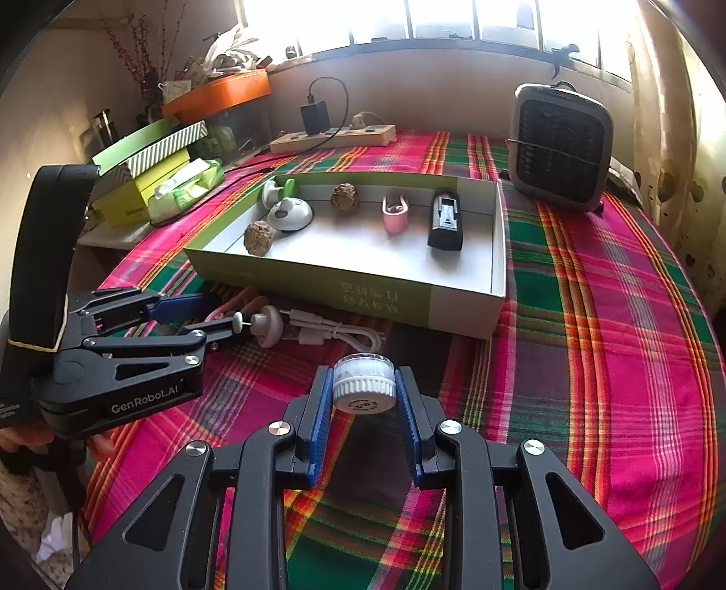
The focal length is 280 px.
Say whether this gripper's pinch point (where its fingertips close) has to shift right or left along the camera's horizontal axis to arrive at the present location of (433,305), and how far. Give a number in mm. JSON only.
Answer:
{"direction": "right", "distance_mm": 36}

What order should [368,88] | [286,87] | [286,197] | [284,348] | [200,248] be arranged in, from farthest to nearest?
[286,87] > [368,88] > [286,197] > [200,248] > [284,348]

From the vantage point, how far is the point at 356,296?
0.522 feet

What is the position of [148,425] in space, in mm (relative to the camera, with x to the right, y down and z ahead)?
(-140, 80, 132)

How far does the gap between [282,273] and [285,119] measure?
640mm

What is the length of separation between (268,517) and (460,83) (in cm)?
65.3

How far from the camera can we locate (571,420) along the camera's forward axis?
10.5 cm

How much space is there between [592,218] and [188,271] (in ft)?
1.441

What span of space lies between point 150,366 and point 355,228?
0.637 ft

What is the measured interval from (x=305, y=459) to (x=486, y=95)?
2.075 ft

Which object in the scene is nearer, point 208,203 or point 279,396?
point 279,396

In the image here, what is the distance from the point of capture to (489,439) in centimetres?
11.1

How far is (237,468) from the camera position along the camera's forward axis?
63mm

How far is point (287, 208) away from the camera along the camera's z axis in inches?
9.64

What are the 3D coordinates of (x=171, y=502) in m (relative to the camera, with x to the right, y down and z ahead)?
(-0.049, 0.051, 0.046)

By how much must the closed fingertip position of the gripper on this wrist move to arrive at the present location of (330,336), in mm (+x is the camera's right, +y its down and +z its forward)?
(-19, -18, 31)

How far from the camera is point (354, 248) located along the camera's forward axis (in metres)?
0.221

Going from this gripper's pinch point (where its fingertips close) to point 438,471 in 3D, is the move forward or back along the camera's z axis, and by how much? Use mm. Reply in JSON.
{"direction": "back", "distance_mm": 64}

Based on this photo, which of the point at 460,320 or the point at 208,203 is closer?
the point at 460,320

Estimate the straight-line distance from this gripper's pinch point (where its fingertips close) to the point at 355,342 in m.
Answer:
0.030

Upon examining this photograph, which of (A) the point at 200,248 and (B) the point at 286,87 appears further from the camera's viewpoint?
(B) the point at 286,87

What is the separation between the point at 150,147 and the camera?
32.3cm

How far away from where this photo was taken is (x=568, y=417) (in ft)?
0.349

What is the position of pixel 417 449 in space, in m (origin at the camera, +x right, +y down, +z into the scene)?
(0.016, 0.042, 0.071)

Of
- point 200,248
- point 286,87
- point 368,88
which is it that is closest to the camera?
point 200,248

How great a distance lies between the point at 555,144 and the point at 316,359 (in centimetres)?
29.3

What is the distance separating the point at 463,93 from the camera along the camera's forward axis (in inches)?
16.55
